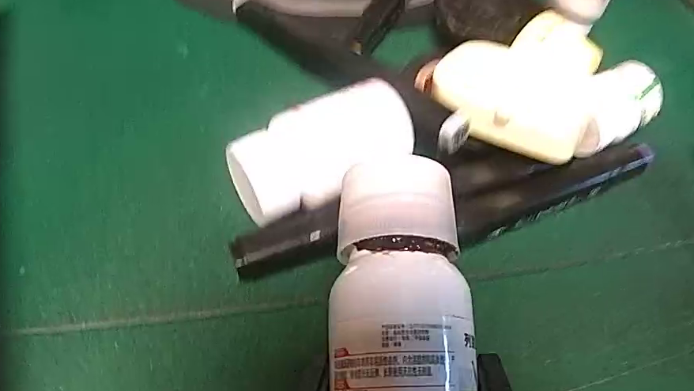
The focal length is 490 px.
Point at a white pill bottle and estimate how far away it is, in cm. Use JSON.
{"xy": [401, 315], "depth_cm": 9.9}
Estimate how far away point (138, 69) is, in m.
0.202
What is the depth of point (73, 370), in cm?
13.1
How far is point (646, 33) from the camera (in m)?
0.301
